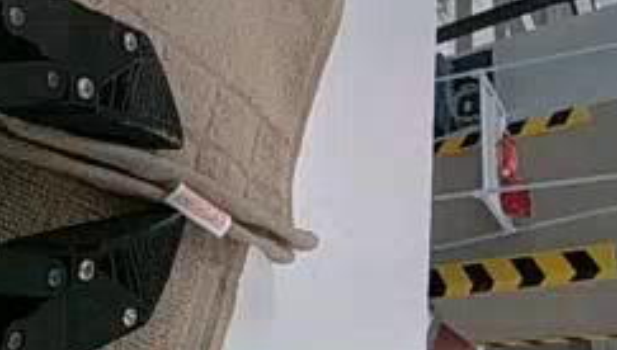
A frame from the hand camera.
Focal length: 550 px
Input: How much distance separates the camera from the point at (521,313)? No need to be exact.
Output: 2.20 m
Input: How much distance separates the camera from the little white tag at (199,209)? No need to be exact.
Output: 0.21 m
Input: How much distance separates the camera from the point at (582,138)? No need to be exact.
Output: 2.04 m
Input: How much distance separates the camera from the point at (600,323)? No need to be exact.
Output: 2.19 m
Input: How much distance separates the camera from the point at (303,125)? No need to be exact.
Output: 0.31 m
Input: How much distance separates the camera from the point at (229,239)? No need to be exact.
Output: 0.24 m
